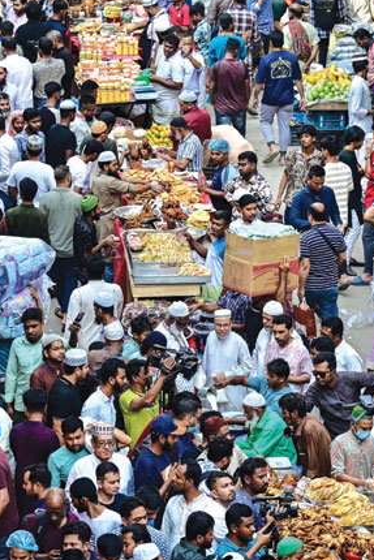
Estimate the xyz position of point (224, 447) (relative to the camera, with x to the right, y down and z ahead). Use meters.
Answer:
(0.22, 0.97, 11.32)

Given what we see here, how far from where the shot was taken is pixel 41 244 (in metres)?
14.5

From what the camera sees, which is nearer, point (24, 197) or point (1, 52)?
point (24, 197)

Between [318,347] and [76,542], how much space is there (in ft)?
10.4

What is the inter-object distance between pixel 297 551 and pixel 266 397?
7.70ft

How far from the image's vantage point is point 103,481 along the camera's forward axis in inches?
442

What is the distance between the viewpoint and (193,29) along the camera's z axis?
22.7 meters

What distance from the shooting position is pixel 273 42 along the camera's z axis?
20854 mm

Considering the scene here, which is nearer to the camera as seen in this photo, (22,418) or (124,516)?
(124,516)

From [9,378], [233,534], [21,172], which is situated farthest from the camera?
[21,172]

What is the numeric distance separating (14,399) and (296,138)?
8137 millimetres

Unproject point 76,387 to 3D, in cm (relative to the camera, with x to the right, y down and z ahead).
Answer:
(-72, 70, 1278)

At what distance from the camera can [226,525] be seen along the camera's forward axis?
10.9m

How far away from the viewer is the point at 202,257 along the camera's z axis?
1582 cm

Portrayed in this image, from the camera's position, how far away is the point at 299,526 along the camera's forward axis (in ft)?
37.1

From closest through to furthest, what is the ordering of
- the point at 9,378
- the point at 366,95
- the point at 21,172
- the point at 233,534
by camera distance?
the point at 233,534 < the point at 9,378 < the point at 21,172 < the point at 366,95

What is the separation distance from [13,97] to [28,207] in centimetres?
423

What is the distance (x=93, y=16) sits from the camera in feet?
79.6

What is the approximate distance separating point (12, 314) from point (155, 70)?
628 centimetres

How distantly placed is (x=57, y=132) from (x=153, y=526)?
6221mm

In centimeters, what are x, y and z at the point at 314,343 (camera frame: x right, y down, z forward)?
(88, 43, 1348)

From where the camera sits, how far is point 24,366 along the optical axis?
13.4m

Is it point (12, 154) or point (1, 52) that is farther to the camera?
point (1, 52)
